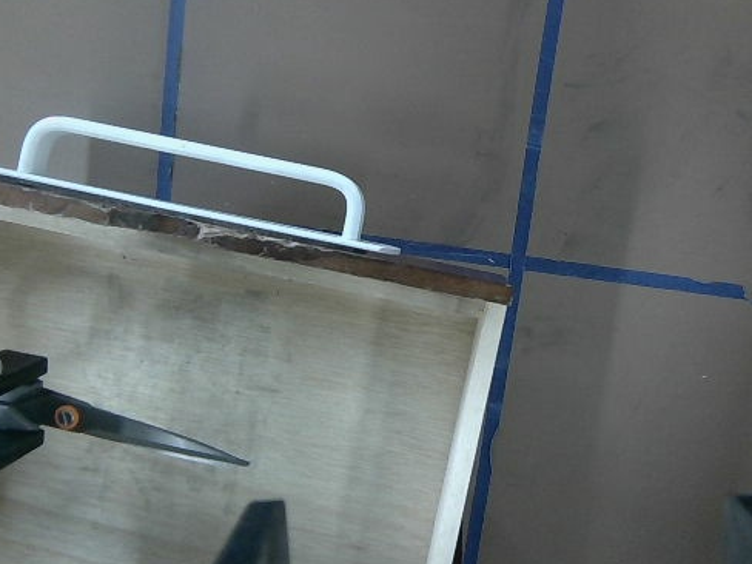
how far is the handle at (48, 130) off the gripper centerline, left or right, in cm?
20.4 cm left

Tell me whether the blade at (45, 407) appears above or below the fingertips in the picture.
Above

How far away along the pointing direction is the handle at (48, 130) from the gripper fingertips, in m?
0.193 m

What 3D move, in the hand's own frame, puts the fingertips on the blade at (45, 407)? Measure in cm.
18.7 cm left, then 2.4 cm down, then 14.8 cm forward

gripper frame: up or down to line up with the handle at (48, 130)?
Up

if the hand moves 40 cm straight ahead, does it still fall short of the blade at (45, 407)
No

